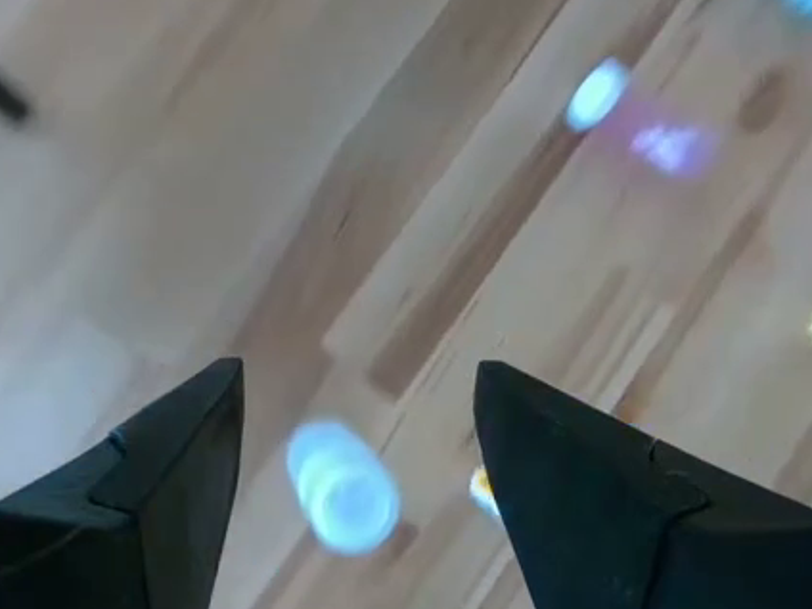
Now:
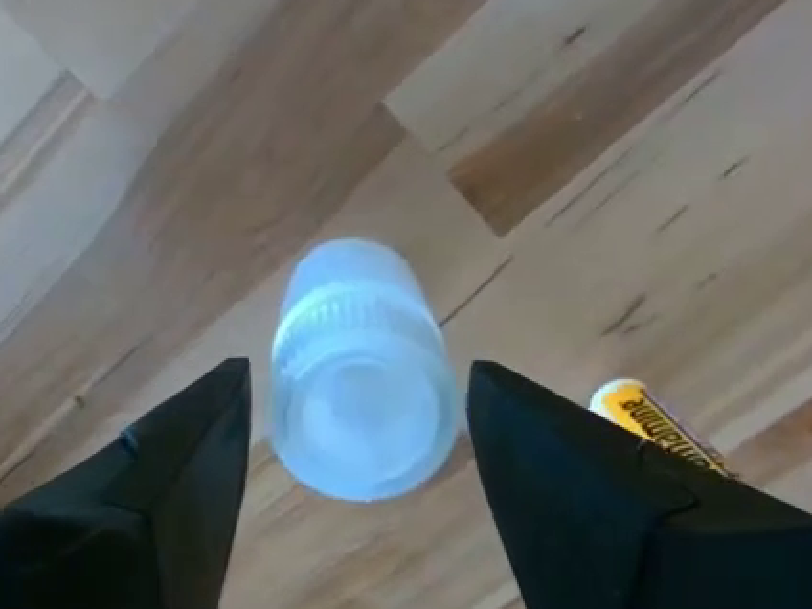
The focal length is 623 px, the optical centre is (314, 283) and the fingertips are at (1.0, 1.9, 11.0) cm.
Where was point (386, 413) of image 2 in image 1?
[369, 502]
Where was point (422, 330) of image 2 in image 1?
[370, 460]
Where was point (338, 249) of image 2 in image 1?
[311, 432]
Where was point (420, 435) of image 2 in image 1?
[380, 513]
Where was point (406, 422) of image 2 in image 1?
[373, 507]
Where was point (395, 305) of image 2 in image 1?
[352, 450]
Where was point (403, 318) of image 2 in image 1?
[359, 456]
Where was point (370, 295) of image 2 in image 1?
[345, 450]
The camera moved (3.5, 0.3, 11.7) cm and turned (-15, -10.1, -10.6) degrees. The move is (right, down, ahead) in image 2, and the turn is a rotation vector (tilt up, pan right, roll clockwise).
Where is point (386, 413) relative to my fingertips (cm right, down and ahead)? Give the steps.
Same point in image 1: (369, 502)
Lens distortion: small
Corrected for the turn = (369, 502) rotated by (15, 10.1, 10.6) degrees = (450, 350)
Disparity in x = 450 - 386 = 64 px
Pixels from centre = 450 - 314 = 136 px
Depth = (focal length · move right - pixels from centre · move ahead) / disparity = (623 · 3.5 - 136 · 11.7) / 64 = (2180.5 - 1591.2) / 64 = 589.3 / 64 = 9.2 cm
Right of the camera = (x - centre x) · depth / focal length = (386 - 314) · 9.2 / 623 = 1.1 cm
Down from the camera = (y - centre y) · depth / focal length = (413 - 283) · 9.2 / 623 = 1.9 cm
Offset = (right, down, depth) - fingertips = (1.1, 1.9, 9.2) - (1.0, 1.9, 11.0) = (0.1, 0.0, -1.8) cm
If I closed now, would that point be between the fingertips? yes
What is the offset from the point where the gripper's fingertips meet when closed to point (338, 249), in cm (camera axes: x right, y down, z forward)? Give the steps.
Same point in image 1: (311, 432)
Lens distortion: small
Corrected for the turn = (311, 432) rotated by (15, 10.1, 10.6) degrees = (408, 275)
Disparity in x = 408 - 338 = 70 px
Pixels from centre = 408 - 314 = 94 px
Depth = (focal length · move right - pixels from centre · move ahead) / disparity = (623 · 3.5 - 94 · 11.7) / 70 = (2180.5 - 1099.8) / 70 = 1080.7 / 70 = 15.4 cm
Right of the camera = (x - centre x) · depth / focal length = (338 - 314) · 15.4 / 623 = 0.6 cm
Down from the camera = (y - centre y) · depth / focal length = (249 - 283) · 15.4 / 623 = -0.8 cm
Offset = (right, down, depth) - fingertips = (0.6, -0.8, 15.4) - (1.0, 1.9, 11.0) = (-0.4, -2.7, 4.4) cm
If I closed now, would that point be between the fingertips? no
